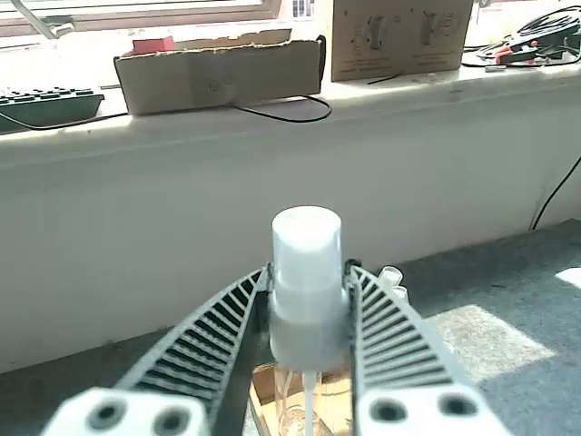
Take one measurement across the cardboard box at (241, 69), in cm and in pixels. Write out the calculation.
Physical span ≈ 17.4 cm
Edge pixels: (121, 85), (319, 59)
Span in pixels = √((319 - 121)² + (85 - 59)²) = 200 px
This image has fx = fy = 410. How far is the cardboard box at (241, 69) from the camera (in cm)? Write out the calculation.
Distance = focal length × physical span / span in pixels = 410 × 17.4 / 200 = 35.7 cm
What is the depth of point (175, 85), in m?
0.363
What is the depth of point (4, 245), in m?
0.400
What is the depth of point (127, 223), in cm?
43.4
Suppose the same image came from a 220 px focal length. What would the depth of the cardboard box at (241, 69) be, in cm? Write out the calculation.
Distance = focal length × physical span / span in pixels = 220 × 17.4 / 200 = 19.1 cm
